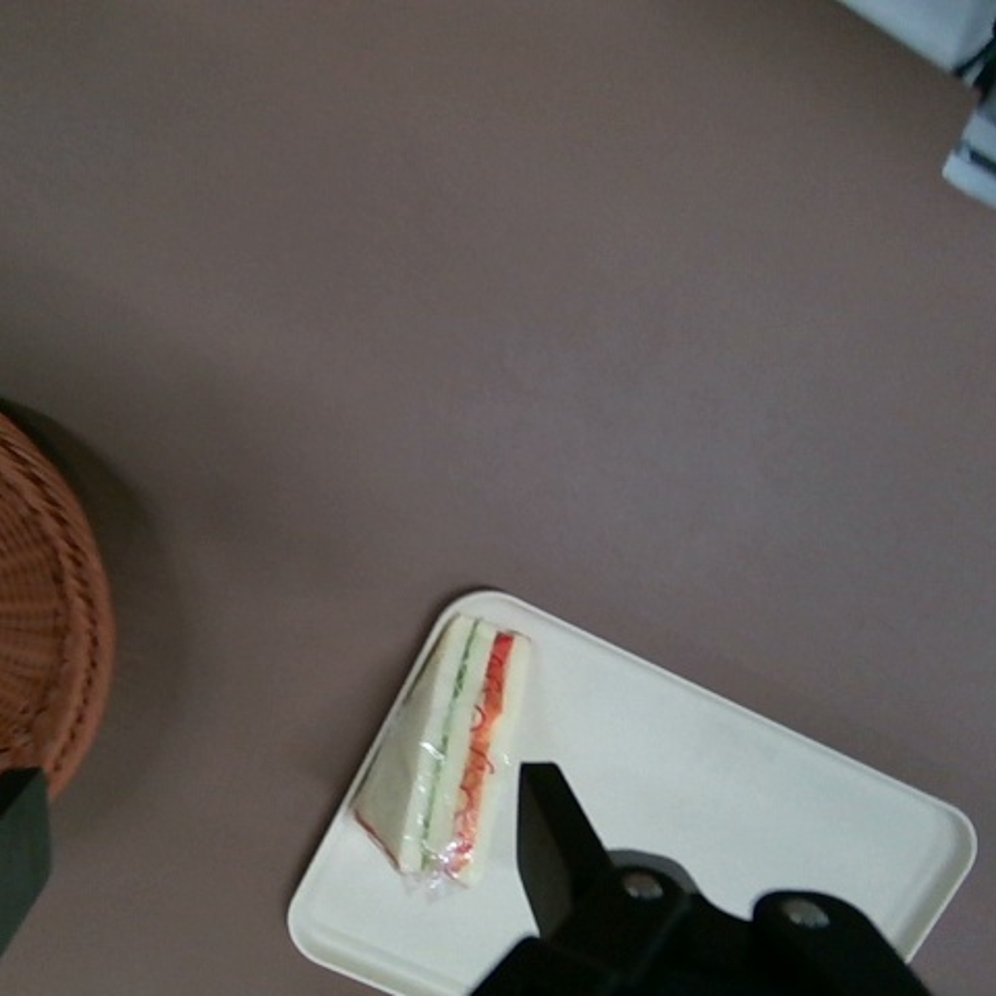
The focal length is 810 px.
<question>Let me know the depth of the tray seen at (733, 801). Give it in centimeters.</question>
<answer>~49.9 centimeters</answer>
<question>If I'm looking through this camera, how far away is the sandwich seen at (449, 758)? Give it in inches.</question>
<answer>~17.0 inches</answer>
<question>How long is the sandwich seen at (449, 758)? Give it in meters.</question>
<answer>~0.145 meters</answer>
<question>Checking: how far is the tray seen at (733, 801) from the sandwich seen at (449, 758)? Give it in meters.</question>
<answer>~0.201 meters</answer>
